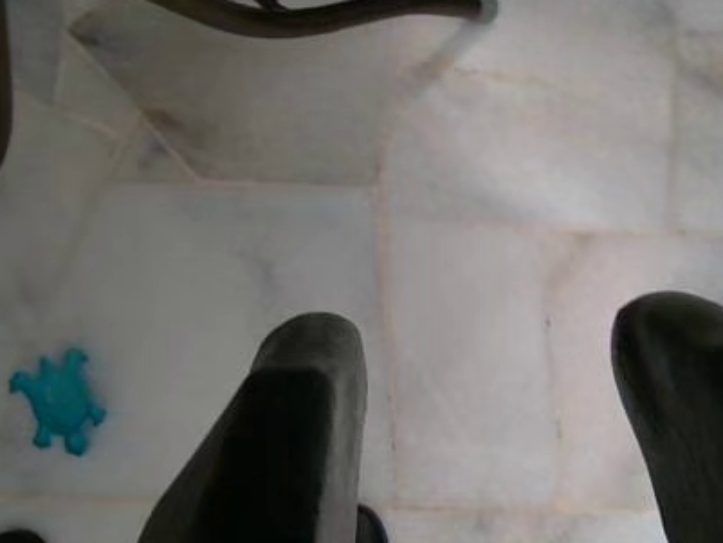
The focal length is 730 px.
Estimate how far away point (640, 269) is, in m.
0.68
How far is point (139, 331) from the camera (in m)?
0.66
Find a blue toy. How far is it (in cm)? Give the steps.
Location: (58, 394)
Edge pixels: (42, 360), (84, 451)
Apparent size = sqrt((84 - 42)^2 + (451 - 360)^2) = 100 px
Actual size ≈ 9.1 cm
Depth = focal length * actual size / apparent size = 730 * 9.1 / 100 = 66.4 cm
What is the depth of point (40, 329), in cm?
66.0
